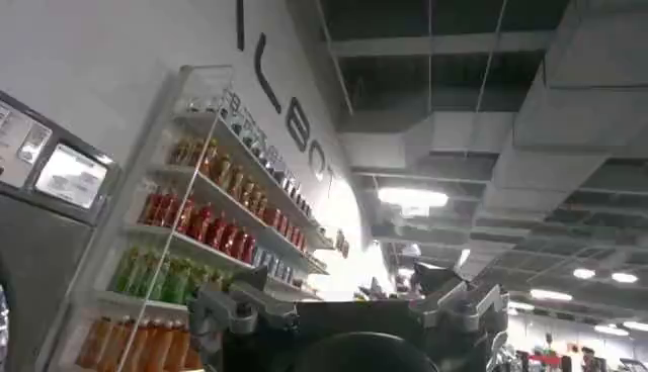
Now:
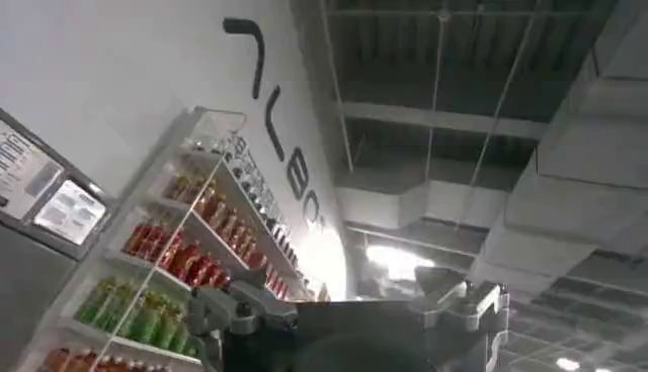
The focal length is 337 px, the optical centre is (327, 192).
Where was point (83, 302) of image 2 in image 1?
[113, 274]
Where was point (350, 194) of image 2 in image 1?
[354, 138]
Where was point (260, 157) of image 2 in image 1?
[257, 112]
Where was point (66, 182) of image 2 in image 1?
[59, 145]
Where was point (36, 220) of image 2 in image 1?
[37, 187]
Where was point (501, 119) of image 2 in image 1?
[504, 34]
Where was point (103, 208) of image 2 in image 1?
[104, 170]
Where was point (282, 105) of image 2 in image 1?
[271, 54]
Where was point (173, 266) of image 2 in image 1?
[190, 229]
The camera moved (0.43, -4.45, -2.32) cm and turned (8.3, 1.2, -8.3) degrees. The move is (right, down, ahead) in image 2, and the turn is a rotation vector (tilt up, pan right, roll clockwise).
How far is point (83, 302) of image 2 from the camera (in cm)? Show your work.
Same point in image 1: (113, 274)
Lens distortion: small
With the camera's turn undone = (113, 274) rotated by (-8.3, -1.2, 8.3) degrees = (80, 295)
Shift in y = 295 - 302 = -7 px, too small to triangulate
Depth ~ 147.5 cm
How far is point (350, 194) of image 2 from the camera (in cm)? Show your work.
Same point in image 1: (354, 138)
Lens distortion: small
With the camera's turn undone = (354, 138) rotated by (-8.3, -1.2, 8.3) degrees = (351, 191)
Shift in y = 191 - 194 = -3 px, too small to triangulate
Depth ~ 521.6 cm
